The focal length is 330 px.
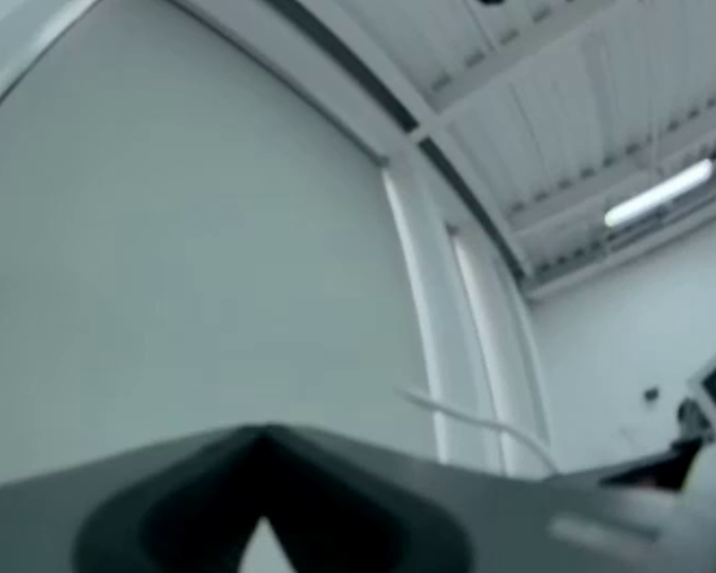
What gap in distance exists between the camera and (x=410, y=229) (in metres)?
1.62

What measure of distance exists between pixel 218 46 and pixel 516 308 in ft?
10.04

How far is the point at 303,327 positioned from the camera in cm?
76.5

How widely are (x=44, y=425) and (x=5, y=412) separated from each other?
0.05 meters

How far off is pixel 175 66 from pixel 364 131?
1094 millimetres

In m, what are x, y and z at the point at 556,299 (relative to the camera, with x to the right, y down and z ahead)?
(2.712, 0.197, 4.462)

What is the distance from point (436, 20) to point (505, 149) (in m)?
1.20

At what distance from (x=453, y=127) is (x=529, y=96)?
557mm

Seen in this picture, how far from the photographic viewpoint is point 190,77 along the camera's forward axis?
0.76 m

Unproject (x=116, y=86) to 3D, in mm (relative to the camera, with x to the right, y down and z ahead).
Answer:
(-517, -463, 524)

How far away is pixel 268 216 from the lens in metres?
0.81

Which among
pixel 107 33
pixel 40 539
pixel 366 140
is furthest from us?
pixel 366 140

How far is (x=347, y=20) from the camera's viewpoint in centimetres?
121.3

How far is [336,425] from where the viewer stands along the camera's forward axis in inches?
29.10

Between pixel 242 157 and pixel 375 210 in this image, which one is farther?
pixel 375 210

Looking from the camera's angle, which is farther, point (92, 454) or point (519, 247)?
point (519, 247)

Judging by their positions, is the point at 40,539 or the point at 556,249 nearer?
the point at 40,539

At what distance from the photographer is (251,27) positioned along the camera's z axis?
1.04 meters

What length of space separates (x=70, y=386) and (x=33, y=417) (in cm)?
6.4

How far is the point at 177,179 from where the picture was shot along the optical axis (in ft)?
1.95

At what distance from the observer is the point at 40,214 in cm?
33.5

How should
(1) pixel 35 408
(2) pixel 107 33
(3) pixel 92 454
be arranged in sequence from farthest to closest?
(2) pixel 107 33 → (3) pixel 92 454 → (1) pixel 35 408

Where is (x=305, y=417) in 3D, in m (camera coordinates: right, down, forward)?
(-0.100, 0.276, 0.667)
